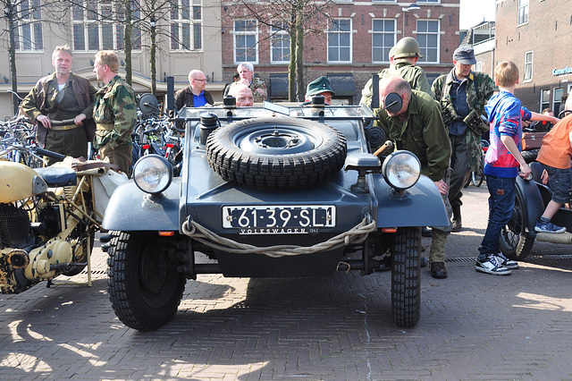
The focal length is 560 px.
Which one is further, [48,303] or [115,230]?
[48,303]

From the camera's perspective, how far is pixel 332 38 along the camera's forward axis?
29312 mm

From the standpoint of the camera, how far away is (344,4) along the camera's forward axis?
95.3 feet

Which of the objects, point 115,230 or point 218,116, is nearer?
point 115,230

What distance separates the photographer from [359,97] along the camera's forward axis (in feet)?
98.7

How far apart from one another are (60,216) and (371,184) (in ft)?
7.85

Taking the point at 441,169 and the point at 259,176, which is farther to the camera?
the point at 441,169

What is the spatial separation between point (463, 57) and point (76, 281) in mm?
4349

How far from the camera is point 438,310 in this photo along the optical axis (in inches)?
167

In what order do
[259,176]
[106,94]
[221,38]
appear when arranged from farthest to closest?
[221,38]
[106,94]
[259,176]

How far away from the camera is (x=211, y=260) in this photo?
4844 mm

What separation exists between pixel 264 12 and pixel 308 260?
57.3 ft

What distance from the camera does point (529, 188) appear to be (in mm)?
5578

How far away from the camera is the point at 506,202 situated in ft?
17.3

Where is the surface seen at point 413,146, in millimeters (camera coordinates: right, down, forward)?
(1133, -393, 5016)

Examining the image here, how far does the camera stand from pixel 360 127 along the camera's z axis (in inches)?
183

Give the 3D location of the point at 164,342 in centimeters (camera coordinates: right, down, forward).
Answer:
(-79, 99, 368)

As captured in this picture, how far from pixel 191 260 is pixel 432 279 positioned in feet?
8.18

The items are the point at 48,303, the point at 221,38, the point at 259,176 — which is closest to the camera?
the point at 259,176

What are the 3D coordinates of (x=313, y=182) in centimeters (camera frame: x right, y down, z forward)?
(17, -5, 354)

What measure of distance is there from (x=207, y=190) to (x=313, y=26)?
19.5m

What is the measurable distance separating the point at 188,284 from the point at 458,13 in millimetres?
29097

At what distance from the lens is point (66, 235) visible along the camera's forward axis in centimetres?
437
